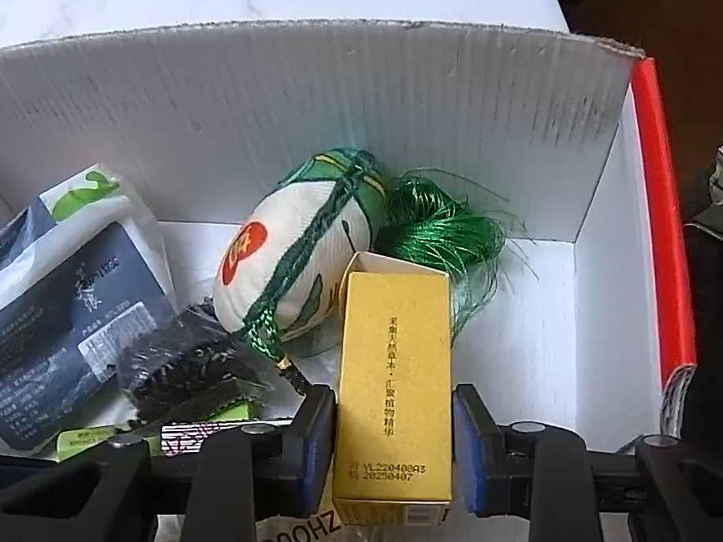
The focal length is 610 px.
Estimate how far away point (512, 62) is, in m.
0.167
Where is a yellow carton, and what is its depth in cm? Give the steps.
Position in the image: (396, 367)
Opposite edges: (339, 387), (449, 392)
Apparent size = sqrt((449 - 339)^2 + (392 - 387)^2) = 110 px
Actual size ≈ 2.4 cm
Depth = focal length * actual size / apparent size = 610 * 2.4 / 110 = 13.3 cm
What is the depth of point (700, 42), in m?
1.339
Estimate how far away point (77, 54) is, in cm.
17.7
